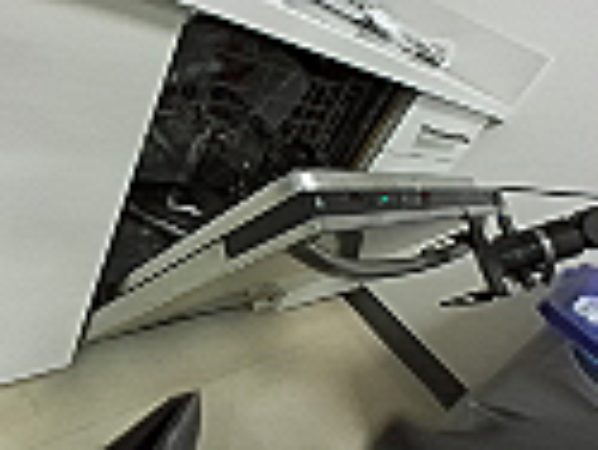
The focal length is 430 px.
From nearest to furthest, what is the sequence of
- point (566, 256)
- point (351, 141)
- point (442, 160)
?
point (566, 256)
point (351, 141)
point (442, 160)

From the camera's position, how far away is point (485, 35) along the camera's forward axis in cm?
131.8

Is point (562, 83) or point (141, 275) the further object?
point (562, 83)

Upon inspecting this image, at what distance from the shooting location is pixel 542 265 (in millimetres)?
681

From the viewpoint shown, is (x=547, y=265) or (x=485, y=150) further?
(x=485, y=150)

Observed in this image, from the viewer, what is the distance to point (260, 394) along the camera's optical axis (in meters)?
1.17

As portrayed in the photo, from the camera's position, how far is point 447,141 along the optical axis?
121.2 cm

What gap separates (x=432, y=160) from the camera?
1.24 metres

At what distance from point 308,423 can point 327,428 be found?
5.7 cm

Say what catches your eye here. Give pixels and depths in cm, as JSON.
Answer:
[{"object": "floor", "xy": [275, 371], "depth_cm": 126.9}, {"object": "door", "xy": [251, 256], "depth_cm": 54.9}]

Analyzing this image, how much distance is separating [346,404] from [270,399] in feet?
0.85

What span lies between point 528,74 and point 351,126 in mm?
584

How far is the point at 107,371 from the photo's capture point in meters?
1.00

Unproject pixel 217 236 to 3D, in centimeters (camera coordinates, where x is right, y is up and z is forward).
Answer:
(-11.2, -1.6, 58.4)

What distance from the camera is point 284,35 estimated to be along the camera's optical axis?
52.1 centimetres

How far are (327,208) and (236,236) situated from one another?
133 mm

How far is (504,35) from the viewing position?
1.29 m

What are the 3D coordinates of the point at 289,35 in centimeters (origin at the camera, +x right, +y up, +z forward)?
(-1.3, 22.9, 52.7)
